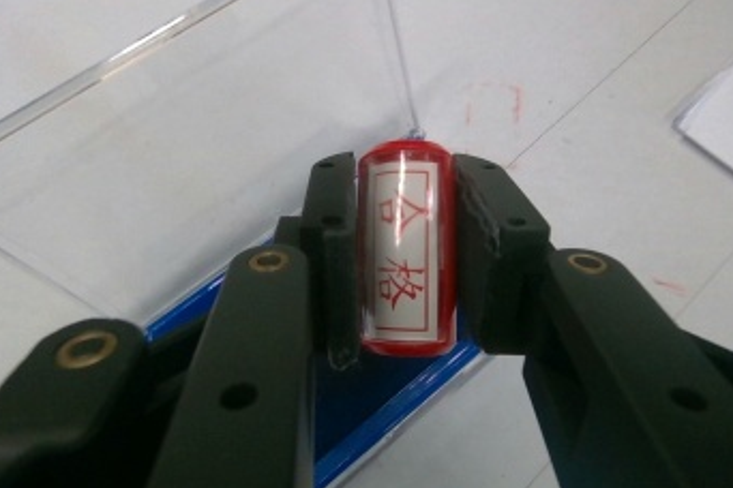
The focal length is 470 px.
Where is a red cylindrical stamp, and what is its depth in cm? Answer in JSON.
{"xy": [406, 242], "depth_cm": 10.2}
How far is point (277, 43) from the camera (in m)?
0.224
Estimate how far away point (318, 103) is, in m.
0.215
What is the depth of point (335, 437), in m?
0.160
